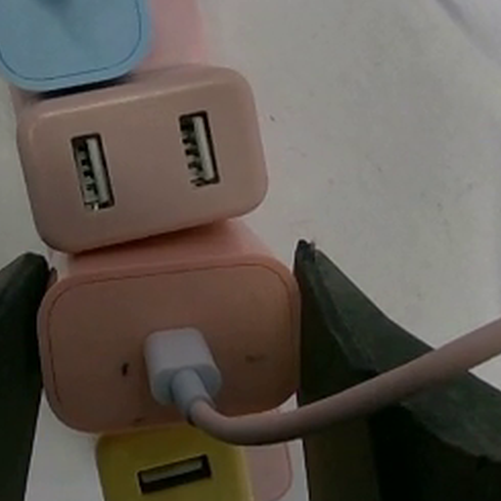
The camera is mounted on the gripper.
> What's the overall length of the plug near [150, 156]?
3.7 cm
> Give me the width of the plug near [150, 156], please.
2.4 cm
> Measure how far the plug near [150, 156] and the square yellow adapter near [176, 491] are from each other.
5.7 cm
